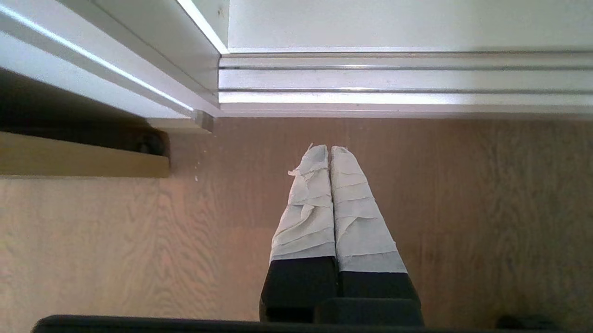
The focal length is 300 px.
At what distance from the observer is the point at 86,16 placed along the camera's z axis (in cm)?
23.5

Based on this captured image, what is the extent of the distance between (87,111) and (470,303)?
76.0 centimetres

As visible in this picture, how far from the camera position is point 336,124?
1.967ft

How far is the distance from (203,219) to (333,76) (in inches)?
15.09

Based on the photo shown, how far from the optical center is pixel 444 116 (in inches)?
22.74

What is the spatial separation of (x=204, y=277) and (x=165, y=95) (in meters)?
0.373

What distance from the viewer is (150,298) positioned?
61.7 centimetres

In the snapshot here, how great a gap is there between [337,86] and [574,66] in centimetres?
40.0

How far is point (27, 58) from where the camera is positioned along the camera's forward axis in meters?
0.269

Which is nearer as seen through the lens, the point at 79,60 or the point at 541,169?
the point at 79,60

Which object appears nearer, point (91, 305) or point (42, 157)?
point (42, 157)

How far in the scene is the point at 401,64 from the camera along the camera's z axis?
525 mm

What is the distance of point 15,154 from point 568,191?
0.842 meters

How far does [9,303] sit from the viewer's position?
2.111 ft

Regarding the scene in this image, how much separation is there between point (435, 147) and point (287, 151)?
292 mm

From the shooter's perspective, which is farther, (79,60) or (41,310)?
(41,310)

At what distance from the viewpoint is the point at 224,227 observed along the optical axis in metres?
0.609

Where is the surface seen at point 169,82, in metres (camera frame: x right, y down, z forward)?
(-0.170, -0.117, 0.390)

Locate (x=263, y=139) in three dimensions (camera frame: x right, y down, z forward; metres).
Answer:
(-0.071, -0.064, 0.609)

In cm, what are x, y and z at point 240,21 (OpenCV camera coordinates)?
(-10.7, -27.2, 54.0)

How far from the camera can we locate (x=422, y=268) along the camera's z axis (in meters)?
0.574
